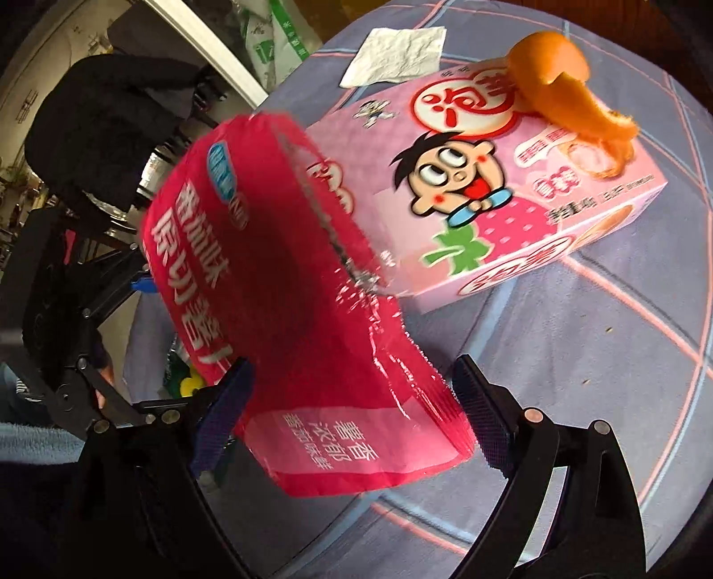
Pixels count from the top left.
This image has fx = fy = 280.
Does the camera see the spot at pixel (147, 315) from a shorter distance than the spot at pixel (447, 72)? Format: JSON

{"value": false}

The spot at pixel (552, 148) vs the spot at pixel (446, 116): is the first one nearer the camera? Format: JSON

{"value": true}

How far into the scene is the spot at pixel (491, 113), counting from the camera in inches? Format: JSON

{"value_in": 3.6}

